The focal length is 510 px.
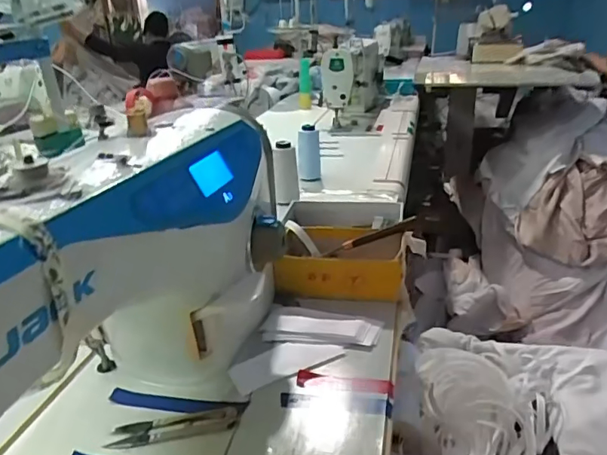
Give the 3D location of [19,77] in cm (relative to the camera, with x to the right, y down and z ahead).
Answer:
(-71.5, -37.8, 129.9)

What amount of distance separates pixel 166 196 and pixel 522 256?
4.681 ft

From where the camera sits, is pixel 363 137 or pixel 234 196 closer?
pixel 234 196

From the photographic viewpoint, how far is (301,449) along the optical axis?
0.392m

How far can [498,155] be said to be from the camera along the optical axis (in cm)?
185.0

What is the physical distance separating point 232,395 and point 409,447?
33.1 cm

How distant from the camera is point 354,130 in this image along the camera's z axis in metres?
1.452

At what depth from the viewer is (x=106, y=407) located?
0.454 metres

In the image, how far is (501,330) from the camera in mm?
1553

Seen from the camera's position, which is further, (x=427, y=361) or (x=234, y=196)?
(x=427, y=361)

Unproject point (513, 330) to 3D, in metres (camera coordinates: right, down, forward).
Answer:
(0.634, 0.311, 1.544)

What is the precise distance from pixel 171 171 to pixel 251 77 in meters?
1.980

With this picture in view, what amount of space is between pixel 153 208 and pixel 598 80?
2.129 metres

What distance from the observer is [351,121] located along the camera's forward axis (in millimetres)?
1621

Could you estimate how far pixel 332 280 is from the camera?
0.578 metres

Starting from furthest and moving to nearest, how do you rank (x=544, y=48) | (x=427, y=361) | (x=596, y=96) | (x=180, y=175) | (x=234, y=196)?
1. (x=544, y=48)
2. (x=596, y=96)
3. (x=427, y=361)
4. (x=234, y=196)
5. (x=180, y=175)

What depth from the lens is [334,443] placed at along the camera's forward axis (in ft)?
1.295

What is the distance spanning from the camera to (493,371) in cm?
73.6

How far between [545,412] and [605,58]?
1.795 meters

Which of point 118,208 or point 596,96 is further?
point 596,96

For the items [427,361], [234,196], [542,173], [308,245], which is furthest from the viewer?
[542,173]

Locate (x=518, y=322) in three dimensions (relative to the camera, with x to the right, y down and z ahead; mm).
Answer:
(650, 286, 1543)

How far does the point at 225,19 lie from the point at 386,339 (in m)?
1.896
